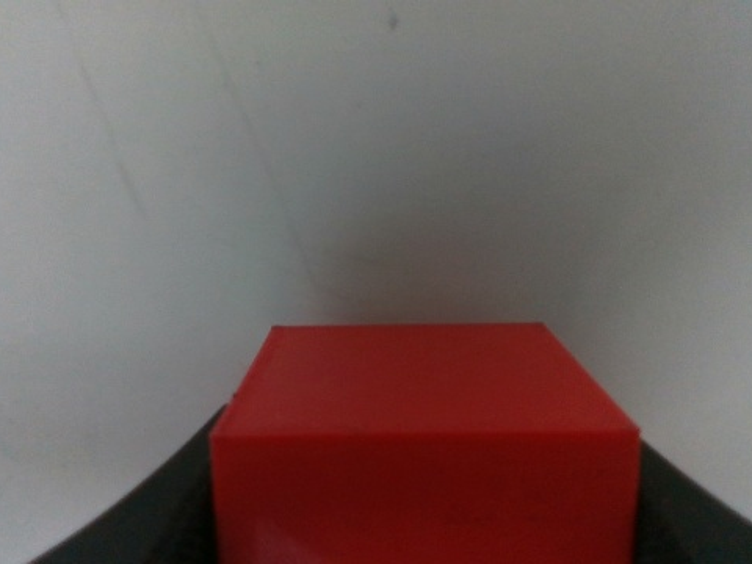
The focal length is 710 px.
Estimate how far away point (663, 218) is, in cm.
13.3
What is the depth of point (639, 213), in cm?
13.3
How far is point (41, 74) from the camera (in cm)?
12.8
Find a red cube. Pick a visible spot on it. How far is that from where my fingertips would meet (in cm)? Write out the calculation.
Where the fingertips would meet: pixel (404, 476), depth ≈ 11.9 cm
Red cube: pixel (428, 439), depth ≈ 8.3 cm
Ahead = object depth - fingertip depth = 8.3 - 11.9 = -3.6 cm
Right of the fingertips ≈ 0.1 cm
Down from the fingertips ≈ -1.4 cm
Distance = sqrt(ahead^2 + right^2 + down^2) = sqrt((-3.6)^2 + 0.1^2 + (-1.4)^2) = 3.9 cm
